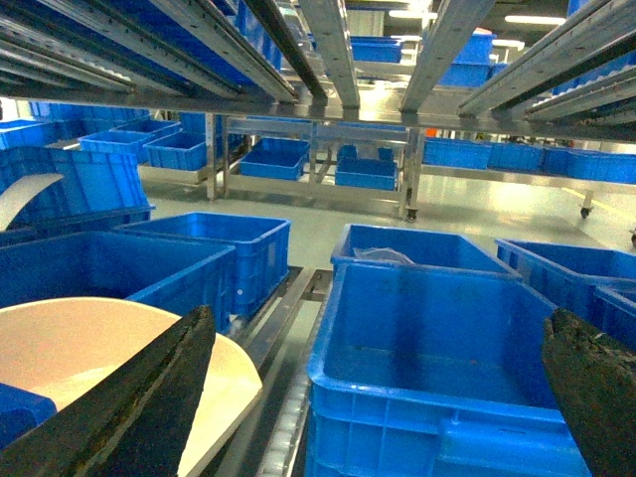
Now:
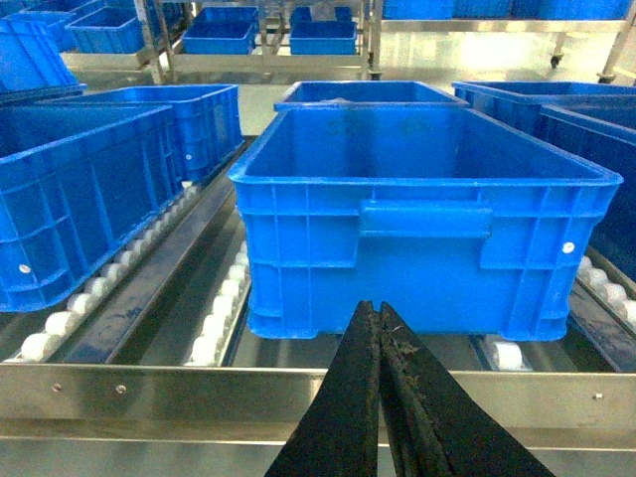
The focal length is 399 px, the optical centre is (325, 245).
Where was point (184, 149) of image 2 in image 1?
[237, 284]
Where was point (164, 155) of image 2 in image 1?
[220, 294]
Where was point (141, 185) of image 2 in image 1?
hidden
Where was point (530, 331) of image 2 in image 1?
out of view
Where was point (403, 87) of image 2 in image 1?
[449, 241]
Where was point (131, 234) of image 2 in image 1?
hidden
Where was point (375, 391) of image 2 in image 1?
on the gripper
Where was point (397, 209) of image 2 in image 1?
[483, 437]
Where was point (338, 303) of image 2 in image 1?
out of view
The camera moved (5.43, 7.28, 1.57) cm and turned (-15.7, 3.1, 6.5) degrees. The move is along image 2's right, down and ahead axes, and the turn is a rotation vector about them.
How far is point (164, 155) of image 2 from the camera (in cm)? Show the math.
Same point in image 1: (220, 294)
Lens distortion: small
With the camera's turn undone = (220, 294) rotated by (15.7, -3.1, -6.5) degrees = (197, 197)
Disparity in y = 197 − 155 = 42 px
Pixels from centre = 197 − 245 = -48 px
Depth = (focal length × move down − pixels from centre × move ahead) ÷ disparity = (399 × 7.28 − (-48) × 1.57) ÷ 42 = (2904.72 − (-75.36)) ÷ 42 = 2980.08 ÷ 42 = 71.0 cm
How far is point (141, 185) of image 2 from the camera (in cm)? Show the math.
Same point in image 1: hidden, so can't triangulate
Depth ≈ 63.0 cm
